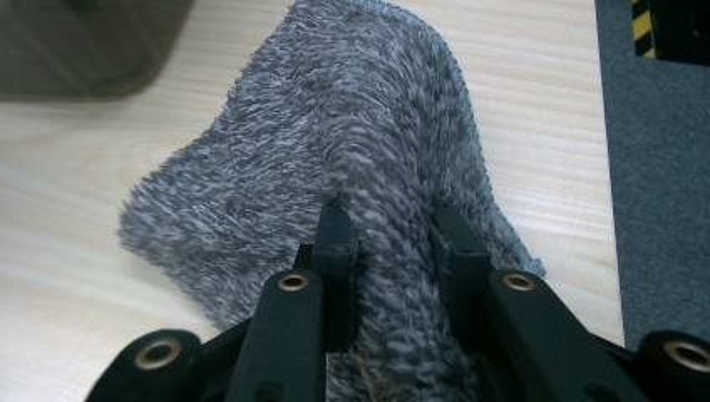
[request] depth from camera for the spot at (561, 257)
[mm]
[reply] 150 mm.
[request] If I'm looking through this camera, how far away is the spot at (685, 298)? [mm]
[reply] 749 mm.
[request] How far off is the spot at (648, 84) from whoever took this picture? [mm]
[reply] 1001 mm.
[request] If I'm looking through this camera, how far away is the spot at (526, 89)? [mm]
[reply] 193 mm.
[request] Along the camera's optical axis, how much farther is the spot at (226, 64) than the spot at (308, 288)? [mm]
[reply] 142 mm.
[request] What depth would a depth sensor at the camera report for the spot at (468, 59)? [mm]
[reply] 205 mm.
[request] How far does the spot at (526, 89) sit from the spot at (561, 257)? [mm]
[reply] 94 mm.
